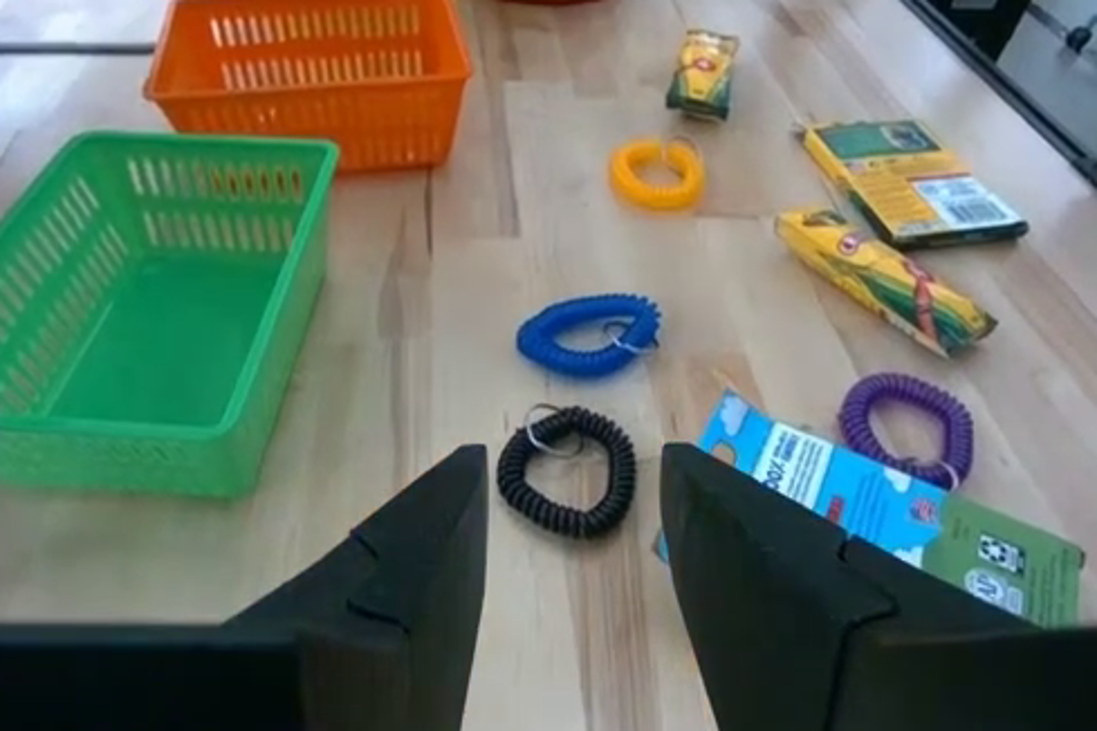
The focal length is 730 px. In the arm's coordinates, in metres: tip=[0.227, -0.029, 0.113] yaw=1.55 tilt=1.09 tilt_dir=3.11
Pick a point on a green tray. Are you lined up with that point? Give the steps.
Green tray: pixel (104, 308)
Where the gripper would land if it went straight down: (539, 723)
Offset right in the picture: about -0.181 m
Offset up in the picture: about 0.156 m
Picture right, in the arm's axes = (cos(yaw), sin(yaw)) = (cos(1.55), sin(1.55)) = (0.021, 1.000)
Picture up, in the arm's axes = (-sin(yaw), cos(yaw)) = (-1.000, 0.021)
Move = offset right * picture right + offset up * picture up = -0.181 * (0.021, 1.000) + 0.156 * (-1.000, 0.021) = (-0.160, -0.178) m
New position = tip + move = (0.227, -0.029) + (-0.160, -0.178) = (0.067, -0.207) m
Length of the move = sqrt((-0.160)^2 + (-0.178)^2) = 0.239 m
Lined up (within 0.02 m)? 0.239 >= 0.02, so no
